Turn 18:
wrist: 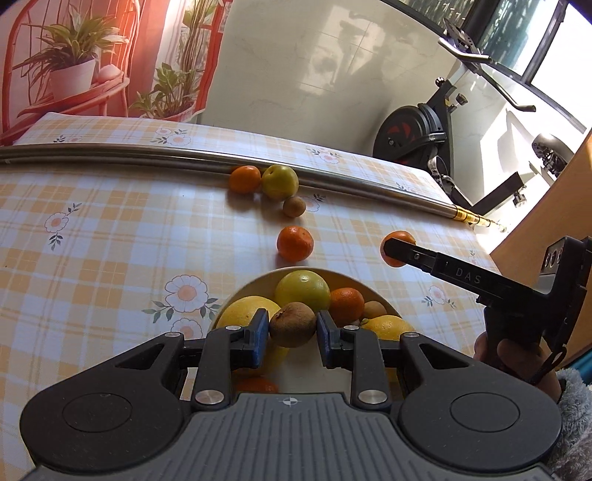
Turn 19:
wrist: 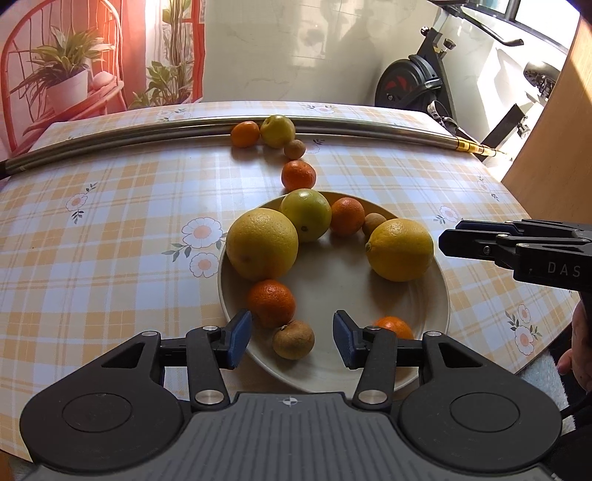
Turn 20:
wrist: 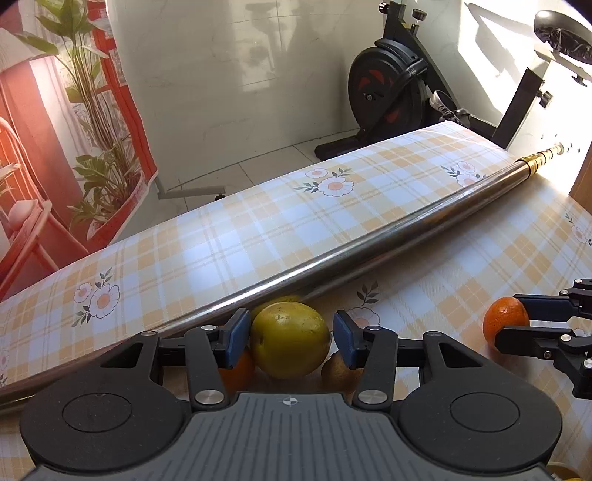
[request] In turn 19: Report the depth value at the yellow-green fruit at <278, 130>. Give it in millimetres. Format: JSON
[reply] {"value_mm": 333}
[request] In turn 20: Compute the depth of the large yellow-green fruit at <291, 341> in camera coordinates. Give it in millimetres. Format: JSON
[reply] {"value_mm": 131}
